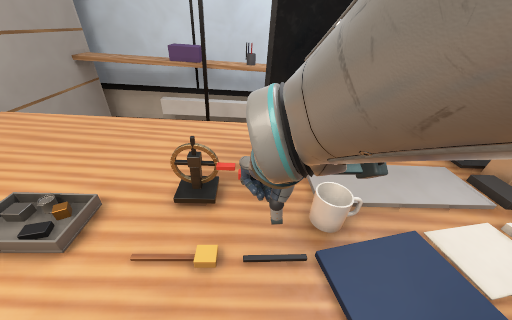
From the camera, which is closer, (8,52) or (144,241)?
(144,241)

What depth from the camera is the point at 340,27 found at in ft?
0.182

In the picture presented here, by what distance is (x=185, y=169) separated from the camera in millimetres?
699

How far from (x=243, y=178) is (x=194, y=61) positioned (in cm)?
197.7

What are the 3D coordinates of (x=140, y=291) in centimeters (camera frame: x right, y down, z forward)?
(-21.4, 24.3, 38.3)

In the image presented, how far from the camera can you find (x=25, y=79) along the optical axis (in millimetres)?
1489

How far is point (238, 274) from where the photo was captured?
0.420 metres

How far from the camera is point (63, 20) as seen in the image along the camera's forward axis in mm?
1781

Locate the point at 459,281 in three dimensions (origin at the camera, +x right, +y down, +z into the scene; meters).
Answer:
(0.413, 0.247, 0.420)

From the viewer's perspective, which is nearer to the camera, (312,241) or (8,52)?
(312,241)

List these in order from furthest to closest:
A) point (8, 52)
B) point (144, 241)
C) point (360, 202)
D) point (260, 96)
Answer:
1. point (8, 52)
2. point (360, 202)
3. point (144, 241)
4. point (260, 96)

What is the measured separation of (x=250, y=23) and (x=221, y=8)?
324 mm

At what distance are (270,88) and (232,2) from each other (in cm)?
252.0

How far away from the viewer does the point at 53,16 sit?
1688 millimetres

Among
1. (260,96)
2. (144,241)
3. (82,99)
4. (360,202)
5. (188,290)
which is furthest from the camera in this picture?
(82,99)

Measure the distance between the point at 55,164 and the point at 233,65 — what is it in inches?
64.88

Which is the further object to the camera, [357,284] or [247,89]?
[247,89]

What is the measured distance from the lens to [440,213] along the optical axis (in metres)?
0.604

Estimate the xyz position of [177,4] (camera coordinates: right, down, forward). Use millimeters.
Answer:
(-798, -1581, 2104)

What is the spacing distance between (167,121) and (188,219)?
64.2cm

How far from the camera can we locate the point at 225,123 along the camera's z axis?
1032 mm

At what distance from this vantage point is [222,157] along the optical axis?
0.775 meters

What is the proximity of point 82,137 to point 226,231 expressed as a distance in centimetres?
75.0
